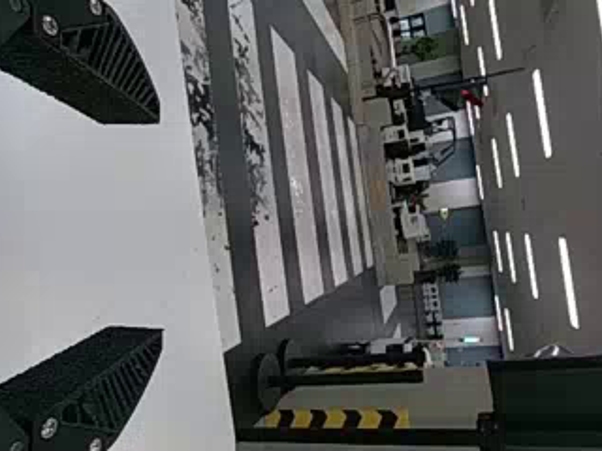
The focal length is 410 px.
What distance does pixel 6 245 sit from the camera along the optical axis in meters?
0.328

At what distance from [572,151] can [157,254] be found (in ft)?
18.060

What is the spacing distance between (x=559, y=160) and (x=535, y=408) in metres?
4.995

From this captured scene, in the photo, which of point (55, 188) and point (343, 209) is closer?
point (55, 188)

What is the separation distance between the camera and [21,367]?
327 mm

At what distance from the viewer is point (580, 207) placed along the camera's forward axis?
4.706m

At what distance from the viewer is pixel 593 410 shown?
1218 millimetres

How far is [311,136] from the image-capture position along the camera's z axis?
3979 mm

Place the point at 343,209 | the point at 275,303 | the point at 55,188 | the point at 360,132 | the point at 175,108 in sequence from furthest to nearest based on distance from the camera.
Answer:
the point at 360,132
the point at 343,209
the point at 275,303
the point at 175,108
the point at 55,188

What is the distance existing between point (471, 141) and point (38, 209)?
438.87 inches

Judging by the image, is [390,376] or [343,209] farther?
[343,209]

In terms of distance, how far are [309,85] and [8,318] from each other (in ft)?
13.606

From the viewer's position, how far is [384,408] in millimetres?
2186

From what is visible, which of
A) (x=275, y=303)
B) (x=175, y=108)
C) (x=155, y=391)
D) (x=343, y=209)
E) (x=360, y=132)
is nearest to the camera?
(x=155, y=391)

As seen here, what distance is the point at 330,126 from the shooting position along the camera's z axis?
4785 millimetres

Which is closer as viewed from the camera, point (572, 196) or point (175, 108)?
point (175, 108)

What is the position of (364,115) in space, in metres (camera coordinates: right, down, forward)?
(1.014, -1.773, 6.548)

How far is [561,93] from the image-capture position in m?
4.807

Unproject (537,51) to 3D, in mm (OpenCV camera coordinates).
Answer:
(3247, -2398, 5500)

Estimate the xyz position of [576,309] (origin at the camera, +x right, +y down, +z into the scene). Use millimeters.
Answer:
(3699, 1126, 5371)

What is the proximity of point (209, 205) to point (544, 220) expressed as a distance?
20.242 ft

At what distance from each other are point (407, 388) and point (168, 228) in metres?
2.299

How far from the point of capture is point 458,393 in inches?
90.45
